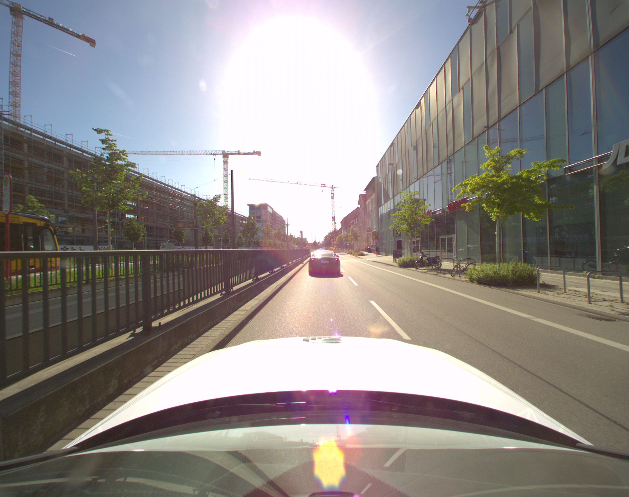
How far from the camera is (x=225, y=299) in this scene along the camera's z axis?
482 centimetres

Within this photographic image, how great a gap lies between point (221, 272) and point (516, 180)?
11.9 meters

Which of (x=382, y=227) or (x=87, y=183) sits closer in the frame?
(x=87, y=183)

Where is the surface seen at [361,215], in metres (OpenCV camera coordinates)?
(11.88, -8.63, 65.87)

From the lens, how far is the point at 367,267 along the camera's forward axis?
19.9 meters

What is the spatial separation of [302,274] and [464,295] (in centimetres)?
868

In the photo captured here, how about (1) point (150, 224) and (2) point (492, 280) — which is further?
(1) point (150, 224)

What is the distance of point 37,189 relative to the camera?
3806cm

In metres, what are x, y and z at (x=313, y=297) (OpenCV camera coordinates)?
(-0.16, 1.57, 7.46)

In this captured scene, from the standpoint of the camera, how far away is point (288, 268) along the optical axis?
13.9m

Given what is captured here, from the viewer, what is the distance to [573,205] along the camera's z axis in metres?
8.50

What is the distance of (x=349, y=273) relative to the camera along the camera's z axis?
14645 mm

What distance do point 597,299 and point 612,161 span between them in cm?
611

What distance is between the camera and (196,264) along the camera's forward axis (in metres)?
4.14

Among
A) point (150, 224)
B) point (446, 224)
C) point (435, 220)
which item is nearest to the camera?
point (446, 224)

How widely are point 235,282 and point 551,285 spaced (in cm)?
1121

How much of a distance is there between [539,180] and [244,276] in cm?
1230

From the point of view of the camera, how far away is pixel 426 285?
954 centimetres

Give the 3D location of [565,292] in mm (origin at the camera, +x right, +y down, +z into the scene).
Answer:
(8061, 1470, 7696)

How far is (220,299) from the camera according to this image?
474 cm

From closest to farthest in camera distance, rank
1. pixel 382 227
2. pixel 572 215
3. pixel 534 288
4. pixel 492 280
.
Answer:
pixel 534 288, pixel 492 280, pixel 572 215, pixel 382 227

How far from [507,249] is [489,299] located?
1022 centimetres
